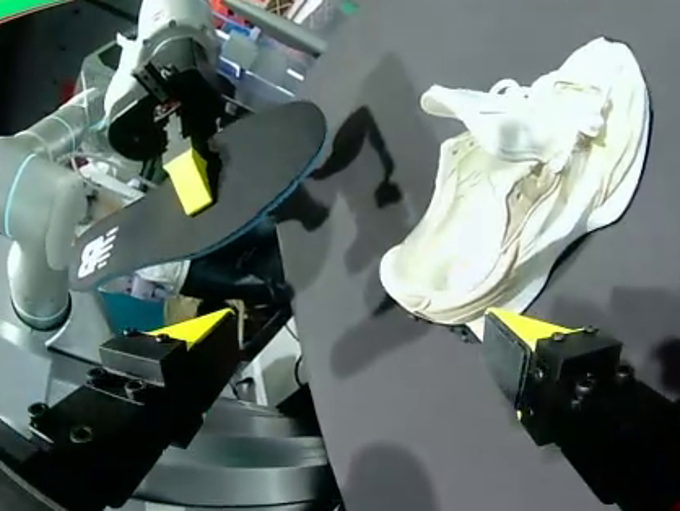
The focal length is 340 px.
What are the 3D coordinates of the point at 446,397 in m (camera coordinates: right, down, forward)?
(0.100, 0.143, 0.306)

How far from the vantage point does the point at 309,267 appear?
0.57 m

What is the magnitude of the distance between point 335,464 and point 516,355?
402mm

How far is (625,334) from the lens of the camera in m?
0.19

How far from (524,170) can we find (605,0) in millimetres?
282

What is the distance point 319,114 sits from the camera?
8.47 inches

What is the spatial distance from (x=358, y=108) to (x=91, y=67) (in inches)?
226.68

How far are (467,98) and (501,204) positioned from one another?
66 mm

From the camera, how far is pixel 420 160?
1.375ft

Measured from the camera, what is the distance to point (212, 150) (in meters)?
0.23

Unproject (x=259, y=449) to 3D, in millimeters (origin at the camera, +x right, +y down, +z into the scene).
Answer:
(-170, 416, 631)

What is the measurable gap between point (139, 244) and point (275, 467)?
60.5cm

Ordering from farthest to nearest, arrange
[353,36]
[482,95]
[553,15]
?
[353,36]
[553,15]
[482,95]

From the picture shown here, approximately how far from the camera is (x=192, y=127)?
249mm

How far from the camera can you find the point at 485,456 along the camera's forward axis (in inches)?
9.97

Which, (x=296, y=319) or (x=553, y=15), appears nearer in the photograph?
(x=553, y=15)

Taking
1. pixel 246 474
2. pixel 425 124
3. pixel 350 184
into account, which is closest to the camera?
pixel 425 124

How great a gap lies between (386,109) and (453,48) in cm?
14.7

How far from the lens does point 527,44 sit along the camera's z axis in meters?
0.30

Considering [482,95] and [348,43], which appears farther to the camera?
[348,43]

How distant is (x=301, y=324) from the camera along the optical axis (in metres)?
0.54

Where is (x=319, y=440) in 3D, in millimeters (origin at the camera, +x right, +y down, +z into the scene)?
(-52, 438, 728)

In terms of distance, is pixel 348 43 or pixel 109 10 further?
pixel 109 10
